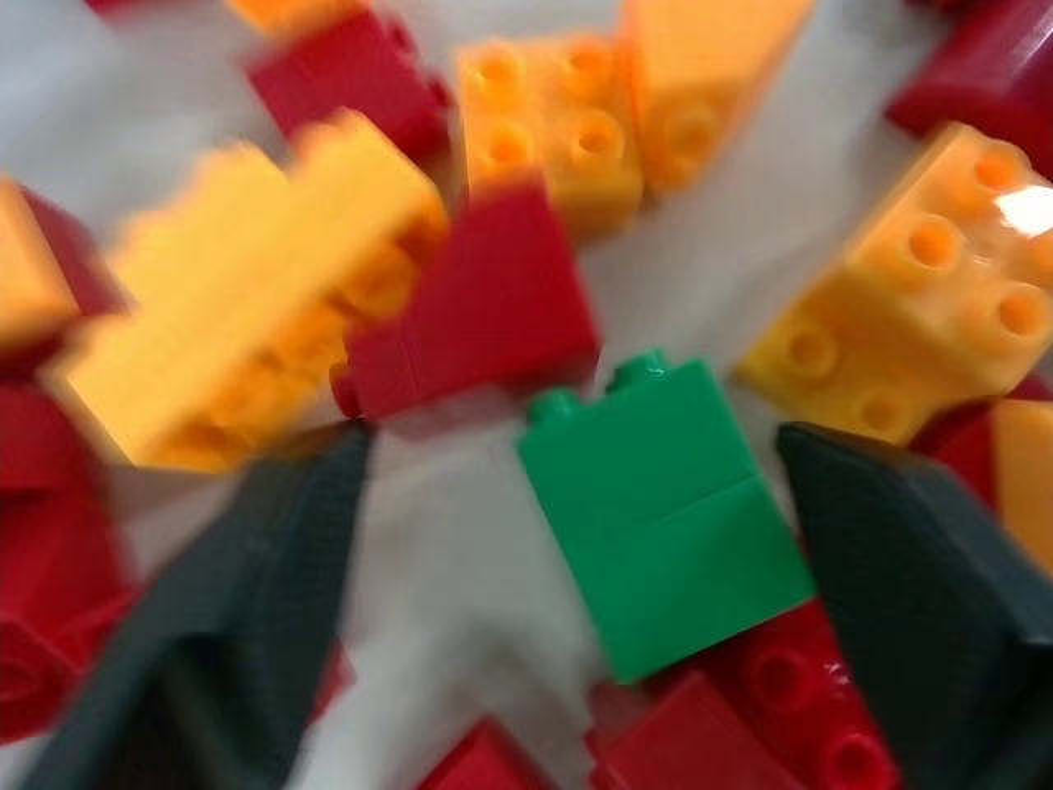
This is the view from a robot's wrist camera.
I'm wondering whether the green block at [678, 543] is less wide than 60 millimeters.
Yes
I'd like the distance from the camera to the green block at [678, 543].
I'd say 9.0 centimeters.
